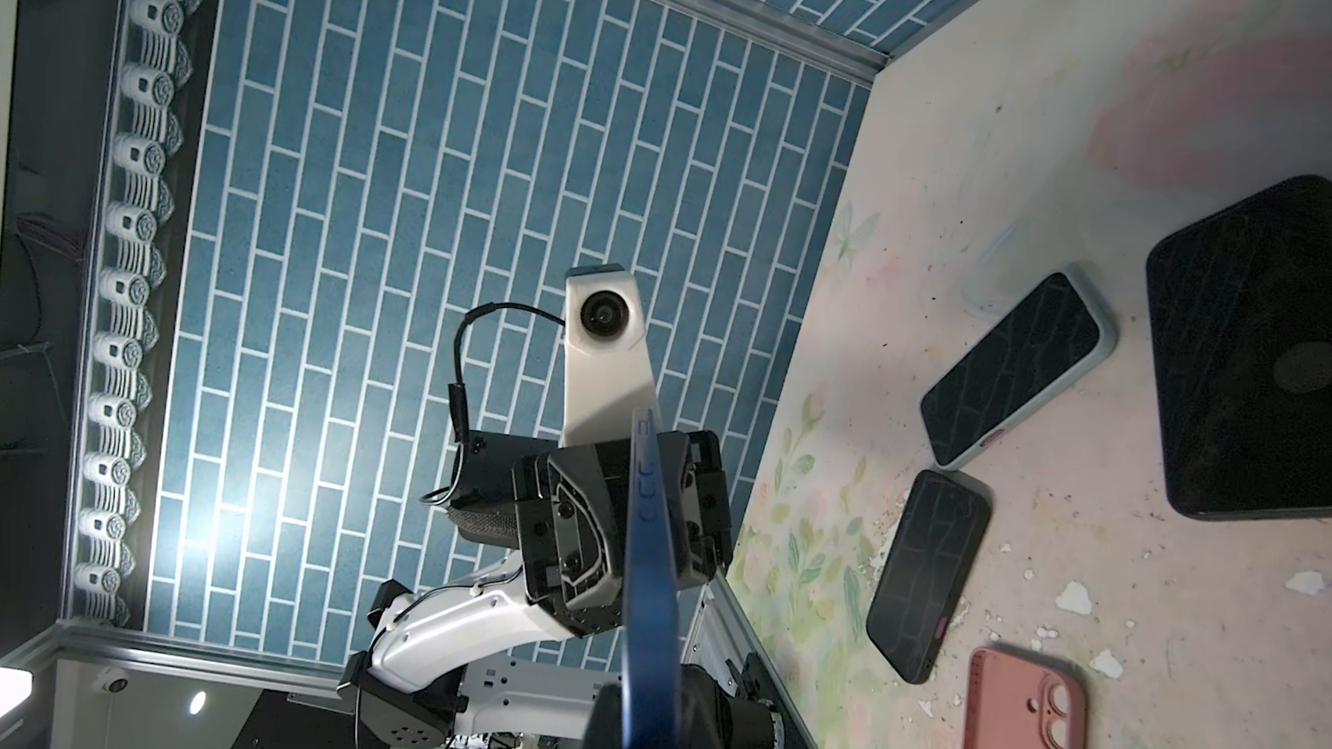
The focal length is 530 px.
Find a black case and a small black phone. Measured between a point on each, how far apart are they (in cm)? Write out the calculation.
Black case: at (1263, 356), depth: about 24.9 cm
Small black phone: at (945, 518), depth: about 41.4 cm
Gap across the image: about 11.9 cm
Depth gap = 41.4 - 24.9 = 16.5 cm
Straight-line distance = sqrt(gap across the image^2 + depth gap^2) = sqrt(11.9^2 + 16.5^2) = 20.3 cm
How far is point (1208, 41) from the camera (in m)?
0.32
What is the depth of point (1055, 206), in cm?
39.2
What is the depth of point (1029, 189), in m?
0.42
